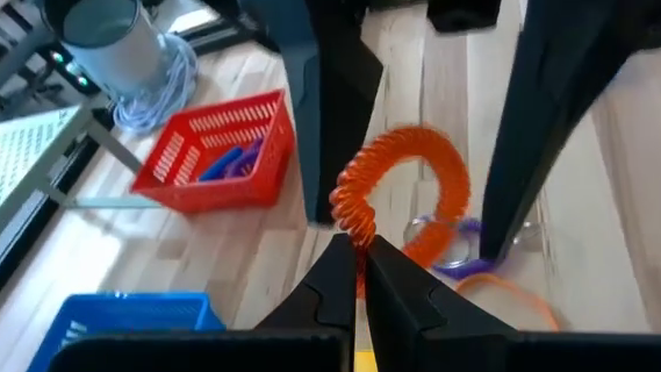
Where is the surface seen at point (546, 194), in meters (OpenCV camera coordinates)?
(0.150, 0.006, 0.262)

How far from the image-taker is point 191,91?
1.834ft

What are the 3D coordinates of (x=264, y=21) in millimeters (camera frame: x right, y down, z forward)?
(-21, -52, 120)

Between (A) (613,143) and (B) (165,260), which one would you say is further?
(B) (165,260)

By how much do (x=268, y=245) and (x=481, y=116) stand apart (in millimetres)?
216

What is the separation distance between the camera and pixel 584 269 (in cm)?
22.5

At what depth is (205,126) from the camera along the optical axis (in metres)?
0.425

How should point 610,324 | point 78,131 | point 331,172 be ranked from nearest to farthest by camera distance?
1. point 331,172
2. point 610,324
3. point 78,131

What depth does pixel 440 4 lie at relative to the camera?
0.134 meters

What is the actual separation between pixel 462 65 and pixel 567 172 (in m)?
0.158

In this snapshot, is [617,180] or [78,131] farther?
[78,131]

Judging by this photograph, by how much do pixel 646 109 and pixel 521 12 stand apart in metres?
0.171

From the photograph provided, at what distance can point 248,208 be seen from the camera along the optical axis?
367 millimetres

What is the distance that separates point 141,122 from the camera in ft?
1.806

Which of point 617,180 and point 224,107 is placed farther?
point 224,107

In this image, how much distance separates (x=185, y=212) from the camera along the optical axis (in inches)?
15.55

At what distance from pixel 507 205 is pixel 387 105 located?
30.5 cm

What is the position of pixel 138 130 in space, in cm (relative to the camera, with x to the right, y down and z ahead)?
(-28.7, -8.2, 55.4)

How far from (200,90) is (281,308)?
0.559 metres

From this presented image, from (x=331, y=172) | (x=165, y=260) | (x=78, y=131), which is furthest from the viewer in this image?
(x=165, y=260)

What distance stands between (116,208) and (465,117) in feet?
1.359

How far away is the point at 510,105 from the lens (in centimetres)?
8.7

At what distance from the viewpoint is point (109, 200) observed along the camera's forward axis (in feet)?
1.566
